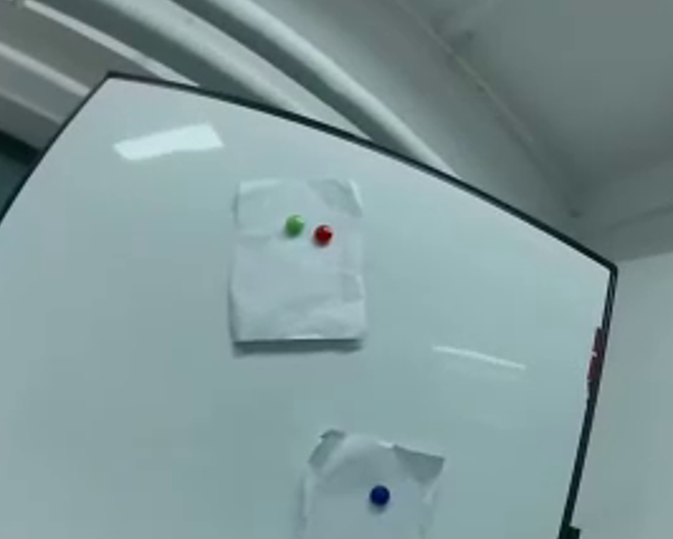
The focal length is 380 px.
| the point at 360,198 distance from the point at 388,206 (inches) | 2 |
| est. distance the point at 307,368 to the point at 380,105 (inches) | 35 |
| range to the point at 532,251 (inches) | 28 |
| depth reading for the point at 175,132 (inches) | 32 |
